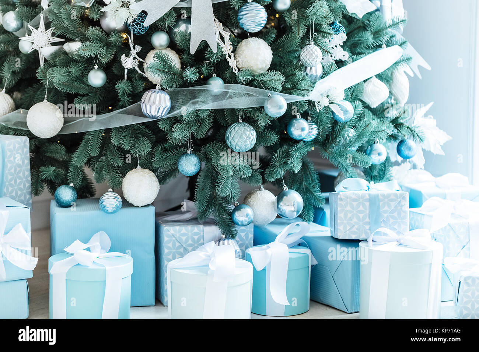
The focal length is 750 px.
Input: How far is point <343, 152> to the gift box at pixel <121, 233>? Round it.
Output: 2 feet
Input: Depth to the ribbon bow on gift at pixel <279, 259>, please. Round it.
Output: 6 feet
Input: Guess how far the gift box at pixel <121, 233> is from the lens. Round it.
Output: 6 feet
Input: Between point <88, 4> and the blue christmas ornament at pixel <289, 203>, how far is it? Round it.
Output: 2 feet
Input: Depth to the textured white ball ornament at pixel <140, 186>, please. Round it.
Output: 6 feet
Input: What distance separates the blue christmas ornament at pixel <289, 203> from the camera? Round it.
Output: 6 feet
